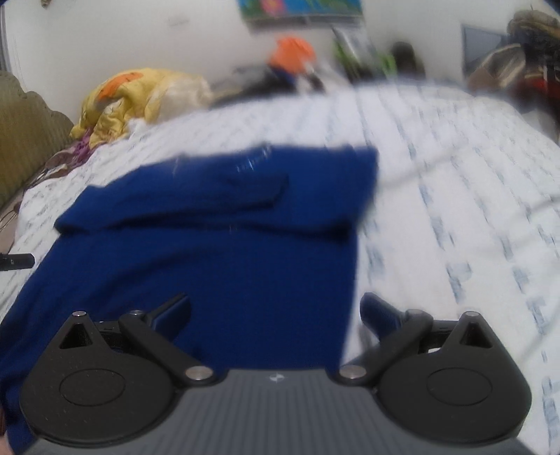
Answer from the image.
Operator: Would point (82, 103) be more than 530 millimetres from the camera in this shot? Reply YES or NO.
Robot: YES
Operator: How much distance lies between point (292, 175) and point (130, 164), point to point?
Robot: 421 millimetres
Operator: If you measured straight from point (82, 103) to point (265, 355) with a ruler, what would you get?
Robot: 1324 millimetres
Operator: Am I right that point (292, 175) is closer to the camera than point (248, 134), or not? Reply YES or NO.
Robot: YES
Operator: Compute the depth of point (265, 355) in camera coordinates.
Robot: 148 millimetres
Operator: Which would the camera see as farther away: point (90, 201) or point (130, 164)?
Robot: point (130, 164)
